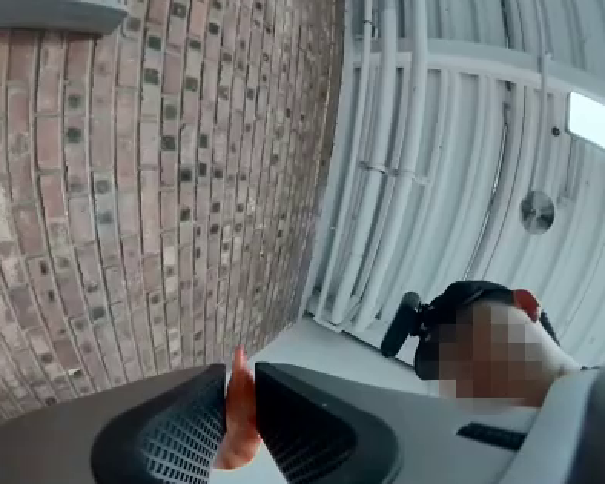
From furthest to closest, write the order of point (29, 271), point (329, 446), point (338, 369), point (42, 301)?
point (338, 369) > point (42, 301) > point (29, 271) > point (329, 446)

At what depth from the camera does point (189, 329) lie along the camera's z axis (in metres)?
0.756

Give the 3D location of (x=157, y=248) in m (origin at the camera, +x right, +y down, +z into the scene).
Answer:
(-0.394, 0.014, 0.553)

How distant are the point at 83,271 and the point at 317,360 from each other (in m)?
1.413

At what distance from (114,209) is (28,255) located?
221 mm

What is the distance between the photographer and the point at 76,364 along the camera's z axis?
0.387 meters

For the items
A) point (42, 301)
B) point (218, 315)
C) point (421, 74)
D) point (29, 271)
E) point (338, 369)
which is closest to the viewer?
point (29, 271)

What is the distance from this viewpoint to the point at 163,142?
1.593 feet

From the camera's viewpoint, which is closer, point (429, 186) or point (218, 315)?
point (218, 315)

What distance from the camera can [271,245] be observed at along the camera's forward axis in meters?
1.061

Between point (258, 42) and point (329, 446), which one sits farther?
point (258, 42)

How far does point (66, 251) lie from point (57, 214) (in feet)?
0.287

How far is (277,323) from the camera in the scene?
4.636 feet

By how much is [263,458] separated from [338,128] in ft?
5.676

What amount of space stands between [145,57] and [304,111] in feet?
2.379

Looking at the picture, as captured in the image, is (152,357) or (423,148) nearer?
(152,357)

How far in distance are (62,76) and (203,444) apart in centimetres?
60.2

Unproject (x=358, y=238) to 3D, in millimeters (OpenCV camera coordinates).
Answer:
(313, -18, 1327)

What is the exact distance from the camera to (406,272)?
63.67 inches

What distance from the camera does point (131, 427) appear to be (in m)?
0.040

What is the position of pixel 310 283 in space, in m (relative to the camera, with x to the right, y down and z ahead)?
(0.066, 0.297, 1.681)

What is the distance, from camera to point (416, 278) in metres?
1.609

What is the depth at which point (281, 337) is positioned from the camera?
152.8 centimetres
